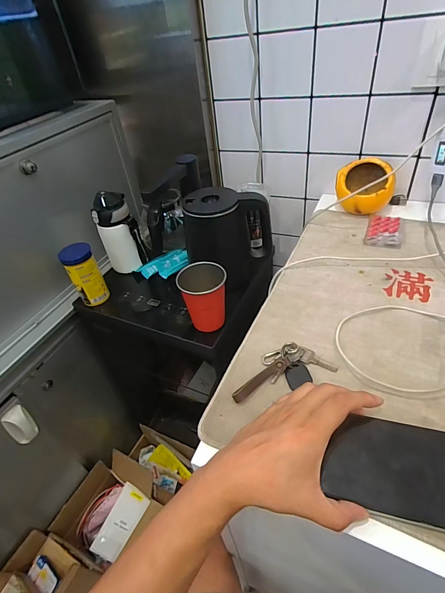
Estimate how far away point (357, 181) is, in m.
0.56
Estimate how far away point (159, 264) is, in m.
0.71
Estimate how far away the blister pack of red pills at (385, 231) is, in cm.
56.1
